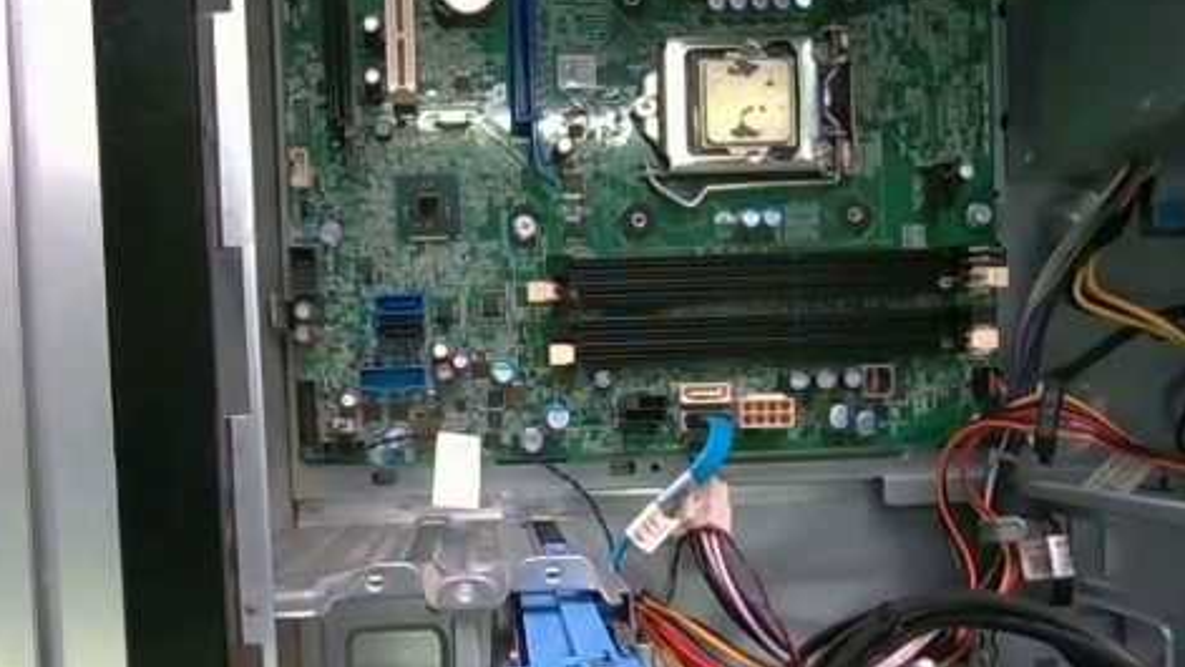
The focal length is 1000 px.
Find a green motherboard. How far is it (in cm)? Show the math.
Pixel: (637, 89)
Edges: (287, 145), (994, 128)
Apparent size = sqrt((994 - 287)^2 + (145 - 128)^2) = 707 px
True size ≈ 24.7 cm
Depth = focal length * true size / apparent size = 1000 * 24.7 / 707 = 34.9 cm
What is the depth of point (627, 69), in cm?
34.3
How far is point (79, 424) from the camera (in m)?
0.361
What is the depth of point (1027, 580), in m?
0.324
